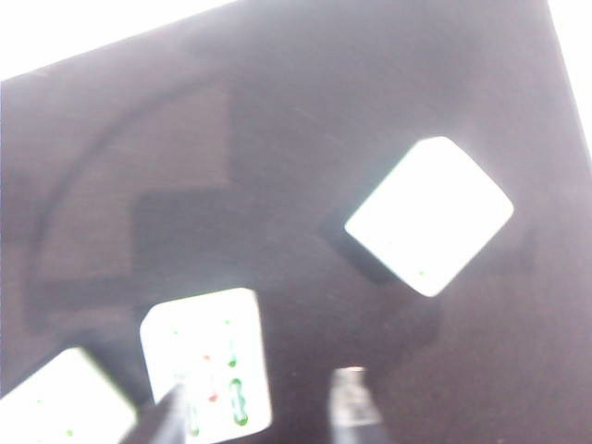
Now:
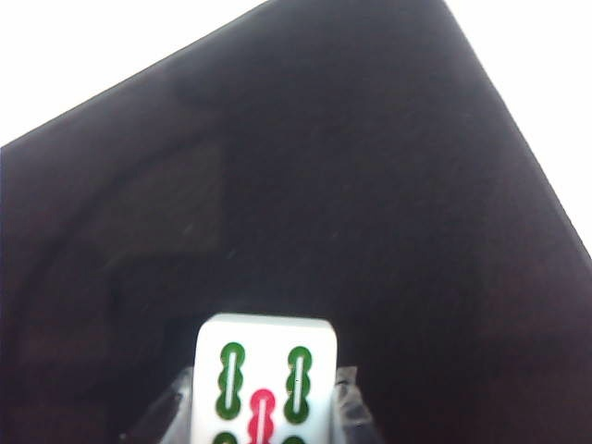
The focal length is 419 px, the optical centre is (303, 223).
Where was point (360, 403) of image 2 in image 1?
on the gripper
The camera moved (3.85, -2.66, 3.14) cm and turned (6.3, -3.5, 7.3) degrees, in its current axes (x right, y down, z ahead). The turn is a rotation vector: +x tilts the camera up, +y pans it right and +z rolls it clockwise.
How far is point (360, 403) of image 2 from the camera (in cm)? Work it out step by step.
In image 1: it moves with the camera, so can't triangulate
Depth by eye ≈ 8.4 cm
